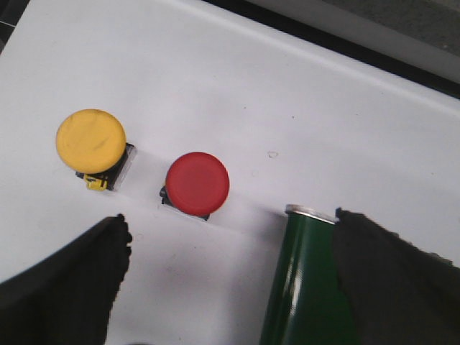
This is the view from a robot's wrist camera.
[request] If I want the fingers aimed exactly at the green belt seen at <305, 280>, how do I shift them without going forward, in mm? Count left and up as positive.
[reply] [-47, -75]
[request] How much should the end effector move right or left, up or down, and forward or back to get to the yellow button seen at <92, 140>, in mm? Count left and up and forward as positive.
[reply] [78, 9, 100]
[request] What left-right shift would put the TCP in line with the red button seen at <196, 183>, in mm? Use signs: + is left.
[reply] 19
[request] What depth would a depth sensor at the camera report for the red button seen at <196, 183>, in mm?
[reply] 211
[request] What forward distance along the gripper's pointing direction separates the fingertips from the green belt seen at <305, 280>, in mm?
[reply] 79
